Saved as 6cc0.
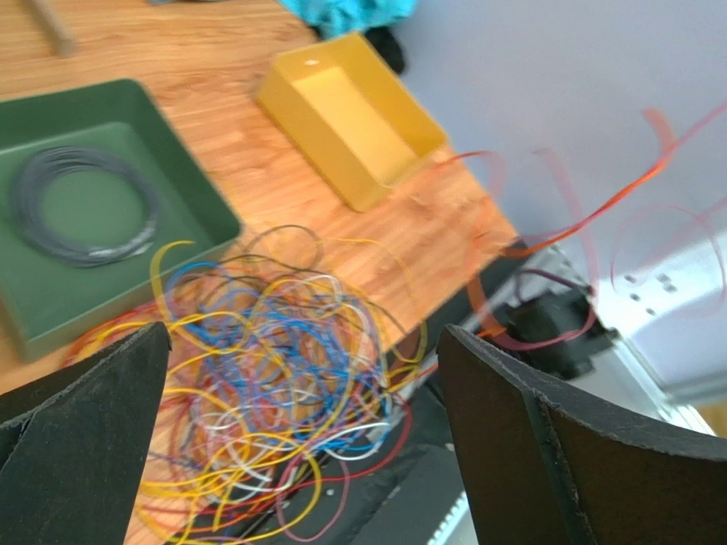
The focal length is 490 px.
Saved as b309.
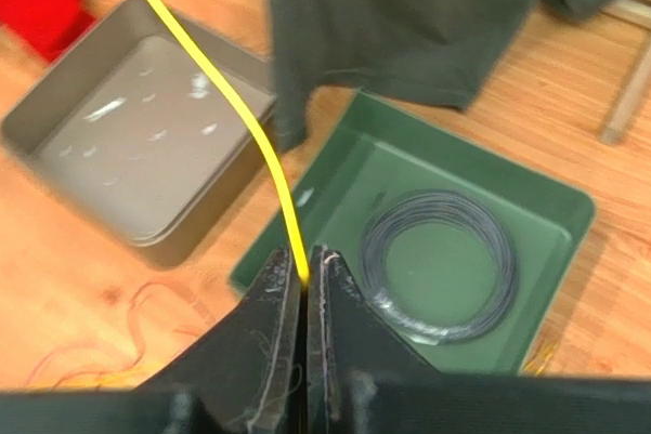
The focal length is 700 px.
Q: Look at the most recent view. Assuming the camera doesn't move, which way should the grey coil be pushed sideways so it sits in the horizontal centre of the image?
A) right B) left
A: B
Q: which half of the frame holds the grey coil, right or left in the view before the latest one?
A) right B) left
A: B
